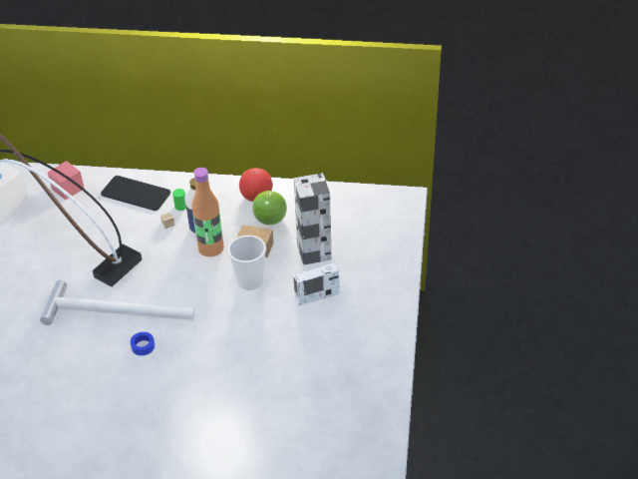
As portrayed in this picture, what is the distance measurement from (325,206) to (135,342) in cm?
49.8

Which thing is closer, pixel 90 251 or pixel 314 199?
pixel 314 199

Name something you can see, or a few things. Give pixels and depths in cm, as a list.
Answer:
- bottle [206, 217]: 232.8 cm

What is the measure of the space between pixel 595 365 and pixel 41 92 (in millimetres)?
1753

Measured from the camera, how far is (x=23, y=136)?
303.4cm

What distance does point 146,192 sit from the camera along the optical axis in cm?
256.8

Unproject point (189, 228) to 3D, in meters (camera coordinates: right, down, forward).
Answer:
(-0.301, -0.027, 2.457)

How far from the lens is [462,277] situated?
10.882 ft

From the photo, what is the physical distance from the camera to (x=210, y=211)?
2321 millimetres

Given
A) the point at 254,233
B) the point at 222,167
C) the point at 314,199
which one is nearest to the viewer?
the point at 314,199

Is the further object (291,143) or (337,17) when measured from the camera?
(337,17)

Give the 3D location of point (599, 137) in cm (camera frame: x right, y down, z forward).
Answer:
(100.9, -36.8, 379.3)

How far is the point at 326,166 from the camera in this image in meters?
2.972

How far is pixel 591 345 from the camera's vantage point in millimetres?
3109

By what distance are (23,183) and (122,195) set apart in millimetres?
233

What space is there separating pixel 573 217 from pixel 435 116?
916 mm

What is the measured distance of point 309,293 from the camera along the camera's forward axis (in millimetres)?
2286

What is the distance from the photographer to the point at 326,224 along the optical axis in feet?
7.597
